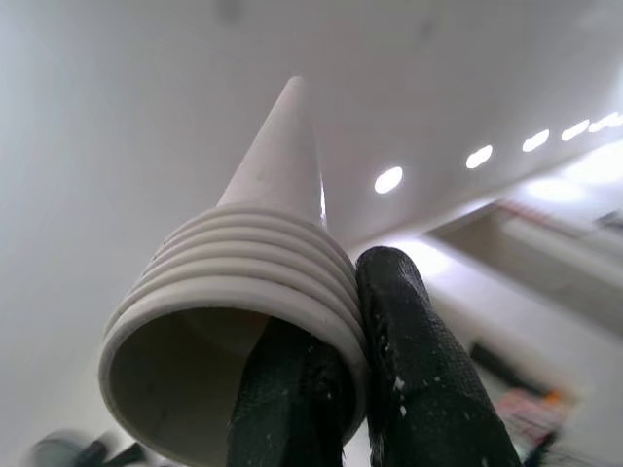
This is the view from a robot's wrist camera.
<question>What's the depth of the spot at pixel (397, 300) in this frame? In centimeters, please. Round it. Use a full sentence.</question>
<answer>In this image, the depth of the spot at pixel (397, 300) is roughly 7 centimeters.</answer>
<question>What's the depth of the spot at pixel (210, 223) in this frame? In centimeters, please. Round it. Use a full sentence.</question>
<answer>In this image, the depth of the spot at pixel (210, 223) is roughly 7 centimeters.</answer>
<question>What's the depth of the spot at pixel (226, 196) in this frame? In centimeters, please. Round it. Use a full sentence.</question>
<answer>In this image, the depth of the spot at pixel (226, 196) is roughly 10 centimeters.</answer>
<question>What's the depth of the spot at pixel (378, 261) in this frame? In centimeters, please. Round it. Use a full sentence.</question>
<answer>In this image, the depth of the spot at pixel (378, 261) is roughly 8 centimeters.</answer>
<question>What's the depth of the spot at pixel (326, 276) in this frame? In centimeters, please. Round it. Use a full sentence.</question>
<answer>In this image, the depth of the spot at pixel (326, 276) is roughly 7 centimeters.</answer>
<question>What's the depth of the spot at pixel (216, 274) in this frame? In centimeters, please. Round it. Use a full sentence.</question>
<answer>In this image, the depth of the spot at pixel (216, 274) is roughly 6 centimeters.</answer>
